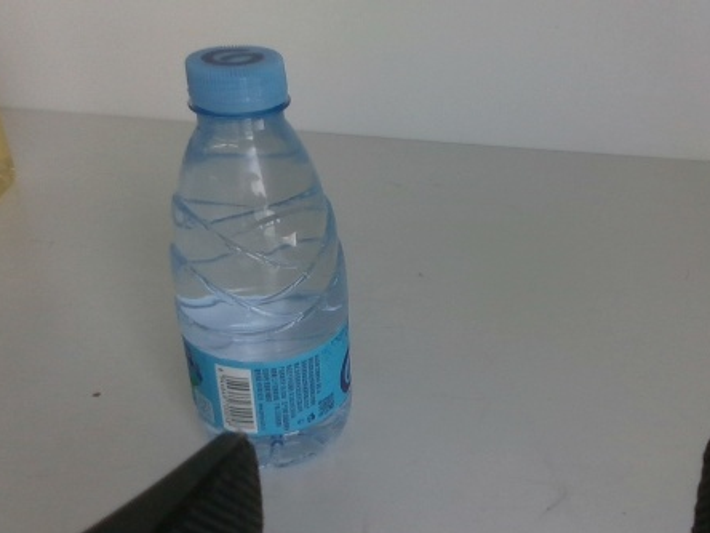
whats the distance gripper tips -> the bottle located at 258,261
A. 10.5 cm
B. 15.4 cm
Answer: B
